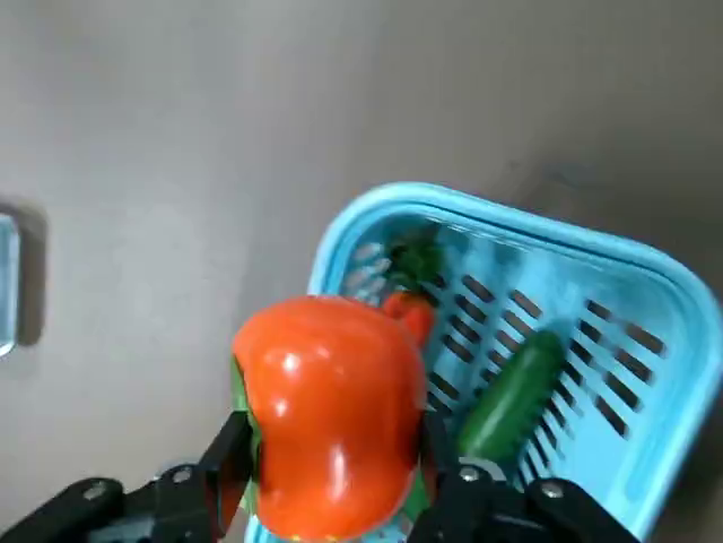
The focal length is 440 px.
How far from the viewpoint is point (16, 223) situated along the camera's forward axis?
0.44 meters

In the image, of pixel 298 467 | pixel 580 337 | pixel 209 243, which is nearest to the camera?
pixel 298 467

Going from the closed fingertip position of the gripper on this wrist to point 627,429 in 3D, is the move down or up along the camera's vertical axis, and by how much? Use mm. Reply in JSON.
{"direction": "down", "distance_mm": 31}

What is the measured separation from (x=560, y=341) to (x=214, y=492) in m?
0.30

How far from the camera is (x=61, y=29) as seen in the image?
40.3cm

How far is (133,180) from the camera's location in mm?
412

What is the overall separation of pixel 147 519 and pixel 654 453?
0.764 ft

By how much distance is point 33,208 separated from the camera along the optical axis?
43.8 cm

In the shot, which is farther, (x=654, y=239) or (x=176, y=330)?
(x=176, y=330)

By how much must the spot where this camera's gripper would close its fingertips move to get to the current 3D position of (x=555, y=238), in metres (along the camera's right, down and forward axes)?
(0.100, -0.071, 0.052)

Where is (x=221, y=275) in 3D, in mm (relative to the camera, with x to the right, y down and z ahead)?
(-132, 2, 410)

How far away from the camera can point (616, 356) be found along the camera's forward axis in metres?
0.27

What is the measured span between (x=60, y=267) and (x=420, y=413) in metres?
0.44

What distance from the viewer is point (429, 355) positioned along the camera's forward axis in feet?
1.25

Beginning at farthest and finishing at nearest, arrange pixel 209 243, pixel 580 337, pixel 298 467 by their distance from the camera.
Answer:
1. pixel 209 243
2. pixel 580 337
3. pixel 298 467

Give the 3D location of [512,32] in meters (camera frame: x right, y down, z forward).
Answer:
(0.115, -0.185, 0.333)

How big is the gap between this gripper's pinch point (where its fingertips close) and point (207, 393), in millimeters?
318

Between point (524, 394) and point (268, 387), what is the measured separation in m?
0.25

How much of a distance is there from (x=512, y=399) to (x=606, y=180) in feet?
0.60

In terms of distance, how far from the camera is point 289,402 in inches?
5.16

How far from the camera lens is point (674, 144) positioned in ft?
1.06

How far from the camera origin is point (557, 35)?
12.91 inches

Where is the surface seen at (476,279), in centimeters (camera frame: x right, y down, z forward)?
(9.4, 0.5, 36.5)

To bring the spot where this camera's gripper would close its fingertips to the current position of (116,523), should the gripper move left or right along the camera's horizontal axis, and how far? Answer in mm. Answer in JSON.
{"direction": "left", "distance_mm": 46}

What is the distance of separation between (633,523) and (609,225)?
21.0 centimetres

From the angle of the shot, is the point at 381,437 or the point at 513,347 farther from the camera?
the point at 513,347

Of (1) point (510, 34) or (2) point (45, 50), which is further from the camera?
(2) point (45, 50)
